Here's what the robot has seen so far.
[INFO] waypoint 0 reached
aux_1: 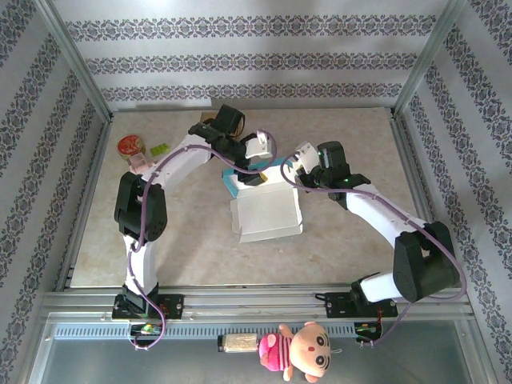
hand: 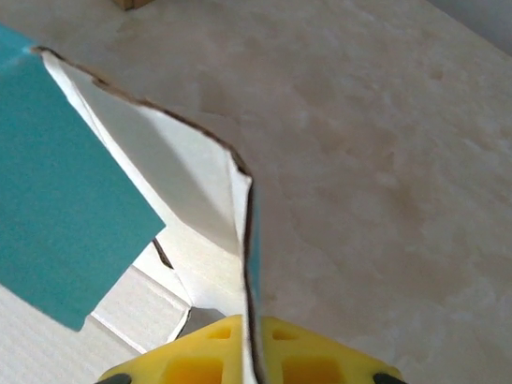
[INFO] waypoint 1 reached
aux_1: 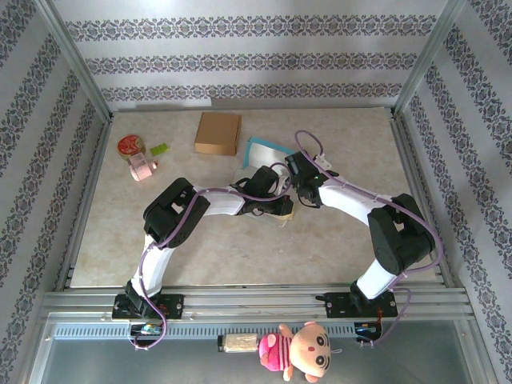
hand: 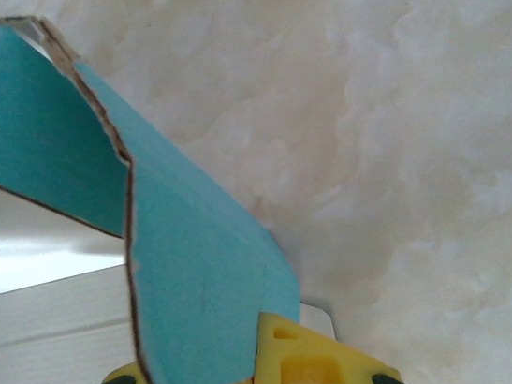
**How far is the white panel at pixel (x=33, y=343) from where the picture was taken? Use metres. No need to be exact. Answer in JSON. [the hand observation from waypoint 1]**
{"result_m": 0.18}

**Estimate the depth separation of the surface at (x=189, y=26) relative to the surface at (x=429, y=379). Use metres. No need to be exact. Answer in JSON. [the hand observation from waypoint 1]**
{"result_m": 0.05}

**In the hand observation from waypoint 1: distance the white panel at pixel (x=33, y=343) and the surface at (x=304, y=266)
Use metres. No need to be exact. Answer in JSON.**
{"result_m": 0.14}

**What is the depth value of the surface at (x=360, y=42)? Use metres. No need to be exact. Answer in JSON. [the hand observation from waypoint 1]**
{"result_m": 0.16}

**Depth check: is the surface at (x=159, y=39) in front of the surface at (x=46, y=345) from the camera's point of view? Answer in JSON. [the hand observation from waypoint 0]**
{"result": false}

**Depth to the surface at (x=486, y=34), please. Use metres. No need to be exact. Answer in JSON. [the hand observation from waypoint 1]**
{"result_m": 0.15}

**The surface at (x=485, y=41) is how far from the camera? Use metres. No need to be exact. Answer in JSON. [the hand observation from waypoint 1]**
{"result_m": 0.14}

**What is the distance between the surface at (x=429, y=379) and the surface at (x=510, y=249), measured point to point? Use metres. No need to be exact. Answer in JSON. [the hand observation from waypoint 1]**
{"result_m": 0.06}

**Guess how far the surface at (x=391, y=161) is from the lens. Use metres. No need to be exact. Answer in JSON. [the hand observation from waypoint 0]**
{"result_m": 0.29}

